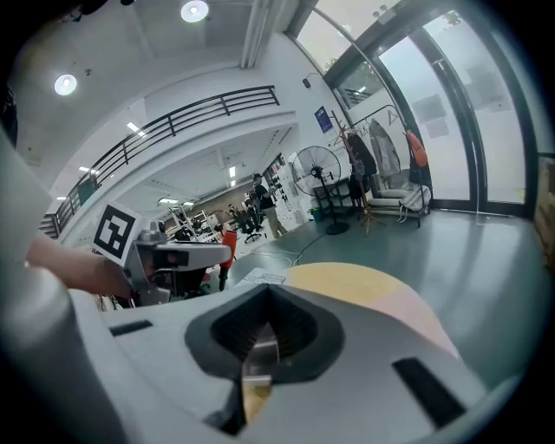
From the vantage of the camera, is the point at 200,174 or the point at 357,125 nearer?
the point at 357,125

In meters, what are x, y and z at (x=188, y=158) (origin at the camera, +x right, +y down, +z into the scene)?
(-1.586, -1.240, 2.171)

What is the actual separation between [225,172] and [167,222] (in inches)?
129.77

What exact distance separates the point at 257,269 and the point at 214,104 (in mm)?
3519

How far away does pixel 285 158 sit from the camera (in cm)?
384.8

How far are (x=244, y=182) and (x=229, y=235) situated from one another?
17.099 ft

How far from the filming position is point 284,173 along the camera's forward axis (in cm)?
339.5

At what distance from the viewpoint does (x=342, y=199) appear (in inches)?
87.98

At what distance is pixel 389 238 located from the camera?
1.26 m

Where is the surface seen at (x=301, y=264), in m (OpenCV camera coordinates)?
(0.421, 0.572, 1.693)

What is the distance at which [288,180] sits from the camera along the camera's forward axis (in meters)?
3.34

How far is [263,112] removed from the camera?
2293 mm

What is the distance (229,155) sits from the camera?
3.52m

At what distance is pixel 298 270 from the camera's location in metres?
0.45

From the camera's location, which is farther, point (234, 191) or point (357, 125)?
point (234, 191)

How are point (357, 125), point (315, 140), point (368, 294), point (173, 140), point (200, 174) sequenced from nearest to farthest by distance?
point (368, 294) < point (357, 125) < point (173, 140) < point (315, 140) < point (200, 174)

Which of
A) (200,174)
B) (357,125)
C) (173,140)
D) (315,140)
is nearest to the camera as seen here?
(357,125)

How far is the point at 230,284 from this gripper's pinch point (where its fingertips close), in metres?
2.21

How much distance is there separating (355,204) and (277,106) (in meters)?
2.71

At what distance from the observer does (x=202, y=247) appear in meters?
0.16

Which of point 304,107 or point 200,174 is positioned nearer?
point 304,107

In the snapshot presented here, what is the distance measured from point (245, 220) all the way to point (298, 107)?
11.007 ft

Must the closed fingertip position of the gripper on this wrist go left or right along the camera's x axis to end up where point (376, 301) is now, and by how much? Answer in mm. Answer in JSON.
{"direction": "right", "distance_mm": 234}

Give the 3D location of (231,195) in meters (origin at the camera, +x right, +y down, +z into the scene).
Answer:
(-1.500, -1.034, 5.000)

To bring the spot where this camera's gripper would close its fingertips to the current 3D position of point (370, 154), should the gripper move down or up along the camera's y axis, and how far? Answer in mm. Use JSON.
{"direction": "up", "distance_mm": 1166}

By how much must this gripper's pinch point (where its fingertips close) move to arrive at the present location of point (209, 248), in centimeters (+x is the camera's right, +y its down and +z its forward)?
(-7.6, -1.7, 6.1)

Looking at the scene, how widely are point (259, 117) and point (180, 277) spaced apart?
315.5cm
